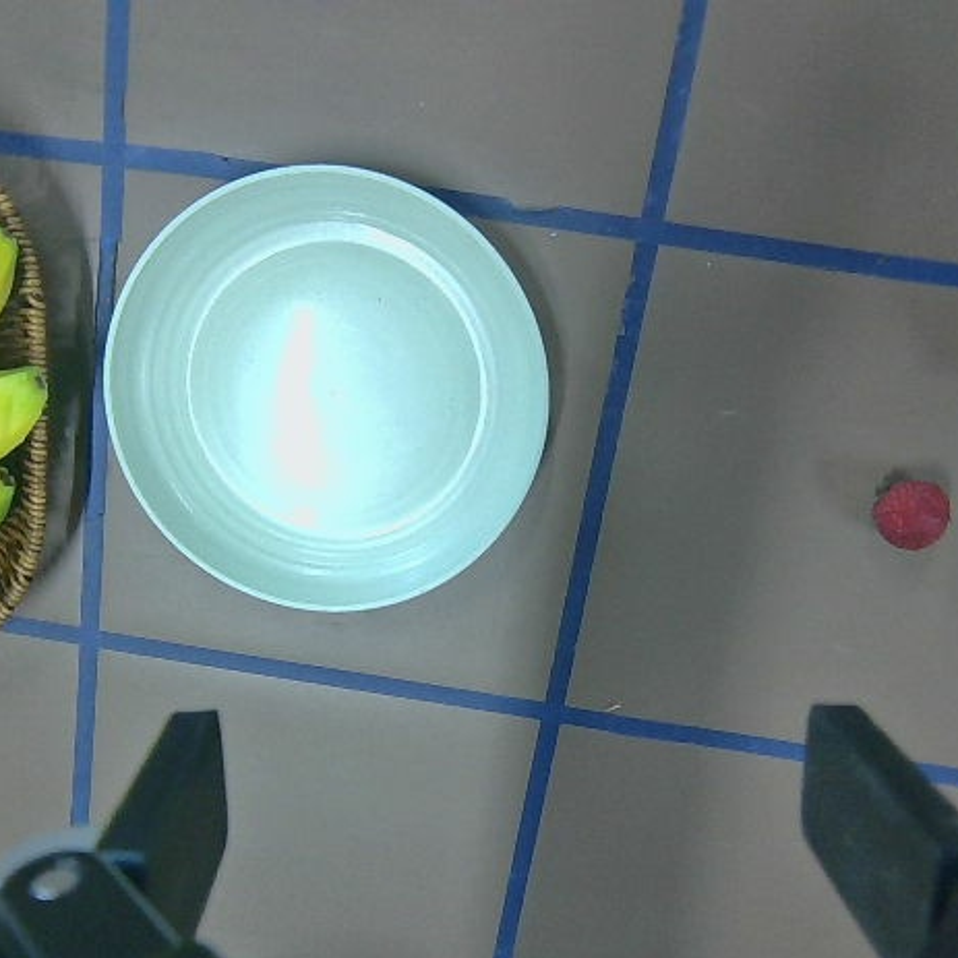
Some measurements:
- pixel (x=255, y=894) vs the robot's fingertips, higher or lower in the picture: lower
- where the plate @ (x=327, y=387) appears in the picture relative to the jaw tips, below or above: above
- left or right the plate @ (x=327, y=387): left
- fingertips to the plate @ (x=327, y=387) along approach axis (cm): 29.4
